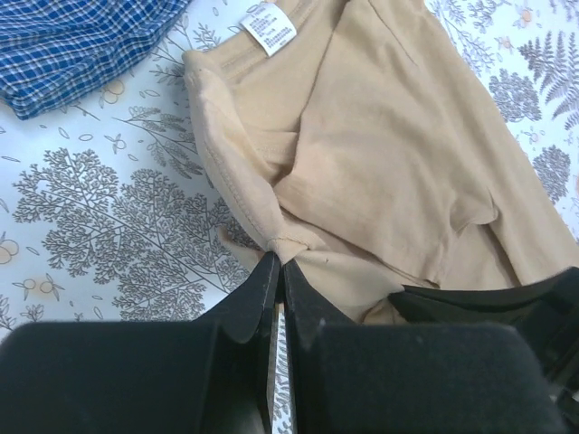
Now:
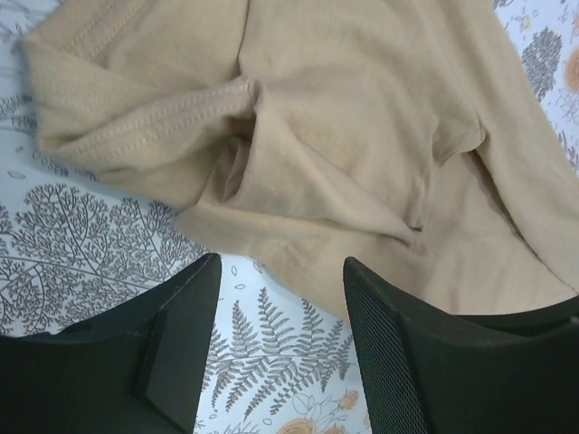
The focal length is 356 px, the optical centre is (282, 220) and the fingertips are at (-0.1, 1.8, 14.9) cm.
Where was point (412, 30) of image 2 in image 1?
[433, 120]
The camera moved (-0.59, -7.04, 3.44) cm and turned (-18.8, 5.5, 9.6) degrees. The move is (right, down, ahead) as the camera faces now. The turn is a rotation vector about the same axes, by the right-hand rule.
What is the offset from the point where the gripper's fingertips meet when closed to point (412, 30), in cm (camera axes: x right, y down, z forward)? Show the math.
Same point in image 1: (433, 120)
Lens distortion: small
With the camera's turn undone = (433, 120) rotated by (18.8, -5.5, -9.6) degrees = (385, -44)
Parallax in y = -44 − 30 = -74 px
Pixels from centre = -44 − 220 = -264 px
Depth = (focal length × move down − pixels from centre × move ahead) ÷ parallax = (356 × (-7.04) − (-264) × 3.44) ÷ (-74) = (-2506.24 − (-908.16)) ÷ (-74) = -1598.08 ÷ (-74) = 21.6 cm
Right of the camera ≈ 8.0 cm
Down from the camera ≈ -11.7 cm
From the fingertips = (right, down, depth) − fingertips = (8.0, -11.7, 21.6) − (-0.1, 1.8, 14.9) = (8.1, -13.5, 6.7) cm
Between the fingers? no
